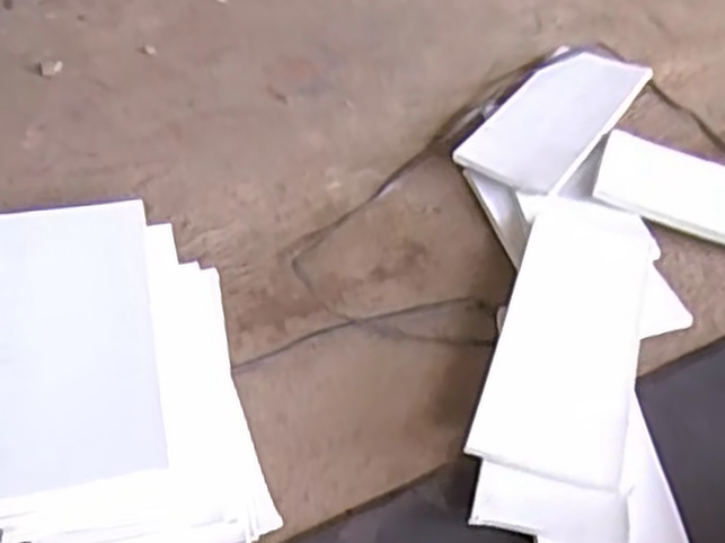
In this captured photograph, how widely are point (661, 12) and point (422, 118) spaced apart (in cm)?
38.6

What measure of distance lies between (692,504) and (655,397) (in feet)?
0.336

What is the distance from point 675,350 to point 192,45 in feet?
2.419

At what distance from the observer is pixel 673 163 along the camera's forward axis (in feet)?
3.202

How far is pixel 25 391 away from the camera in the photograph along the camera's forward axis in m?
0.658

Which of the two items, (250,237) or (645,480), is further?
(250,237)

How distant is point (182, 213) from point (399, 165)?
0.835 feet

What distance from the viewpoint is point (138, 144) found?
104.3 centimetres

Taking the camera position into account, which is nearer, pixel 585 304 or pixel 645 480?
pixel 645 480

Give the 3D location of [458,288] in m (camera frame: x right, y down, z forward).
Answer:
(0.095, 0.017, 0.879)

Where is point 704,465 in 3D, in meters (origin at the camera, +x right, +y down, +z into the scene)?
(0.287, 0.163, 0.745)

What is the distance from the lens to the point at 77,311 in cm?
71.5

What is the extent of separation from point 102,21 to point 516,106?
1.924 ft

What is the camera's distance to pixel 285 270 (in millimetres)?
902

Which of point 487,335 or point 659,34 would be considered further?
point 659,34

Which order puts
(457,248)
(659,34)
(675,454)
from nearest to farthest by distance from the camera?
1. (675,454)
2. (457,248)
3. (659,34)

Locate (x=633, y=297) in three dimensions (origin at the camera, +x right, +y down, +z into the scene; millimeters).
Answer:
(251, 25, 825)

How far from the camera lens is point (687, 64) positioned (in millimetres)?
1115

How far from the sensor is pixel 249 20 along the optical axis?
4.033ft

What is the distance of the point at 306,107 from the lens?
3.592ft

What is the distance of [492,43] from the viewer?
117.3 cm

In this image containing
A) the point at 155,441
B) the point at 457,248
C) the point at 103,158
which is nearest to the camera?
the point at 155,441

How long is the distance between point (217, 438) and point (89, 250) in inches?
7.97
